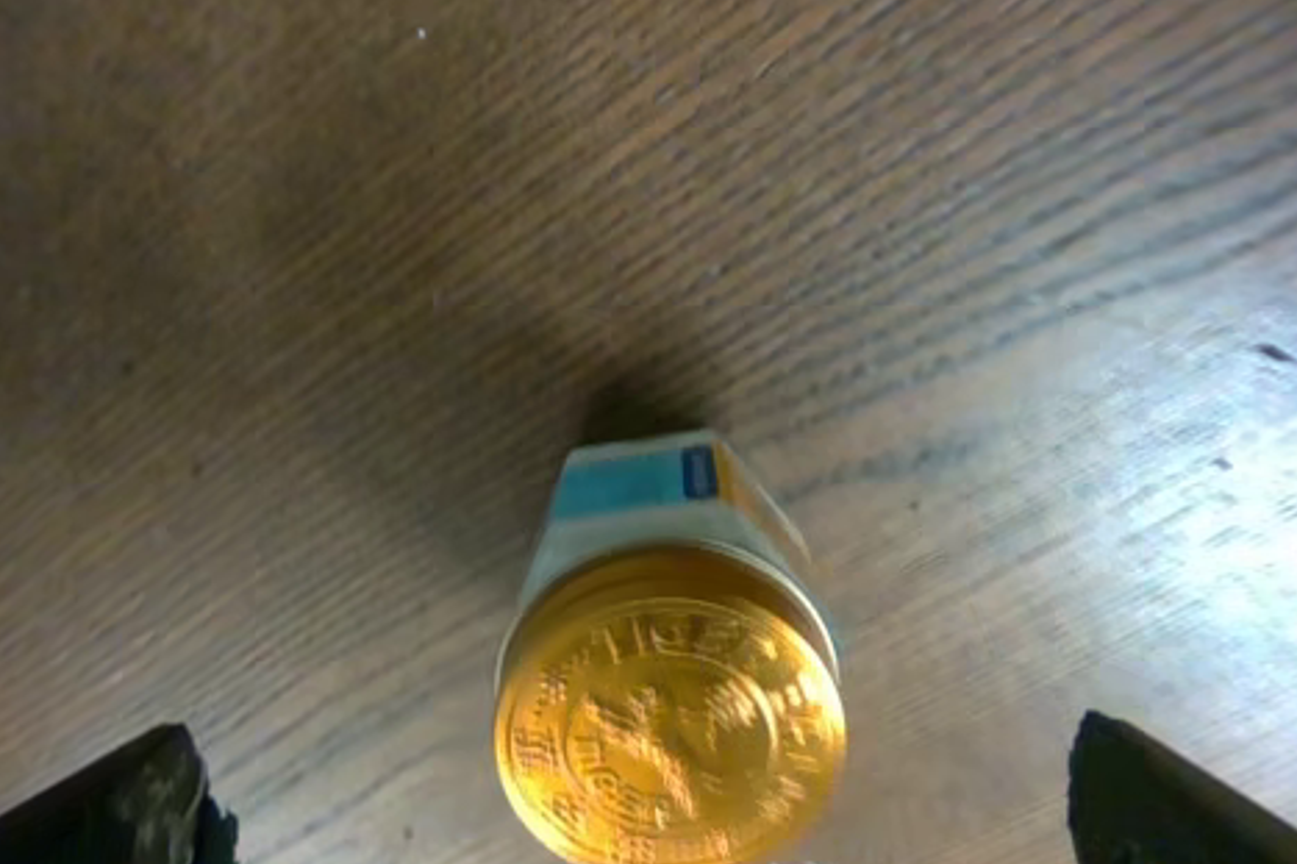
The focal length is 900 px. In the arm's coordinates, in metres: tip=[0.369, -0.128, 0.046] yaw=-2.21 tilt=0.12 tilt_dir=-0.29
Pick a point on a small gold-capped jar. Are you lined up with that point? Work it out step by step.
Small gold-capped jar: pixel (670, 715)
Spot straight below the gripper: (602, 765)
Error right in the image ≈ 0.007 m
Error up in the image ≈ 0.006 m
Image right, in the arm's axes = (cos(yaw), sin(yaw)) = (cos(-2.21), sin(-2.21)) = (-0.597, -0.803)
Image up, in the arm's axes = (-sin(yaw), cos(yaw)) = (0.803, -0.597)
Move = error right · image right + error up · image up = 0.007 · (-0.597, -0.803) + 0.006 · (0.803, -0.597) = (0.001, -0.009) m
New position = tip + move = (0.369, -0.128) + (0.001, -0.009) = (0.370, -0.137) m
Distance to move = √(0.001² + (-0.009)²) = 0.009 m
Lined up (within 0.02 m)? 0.009 < 0.02, so yes
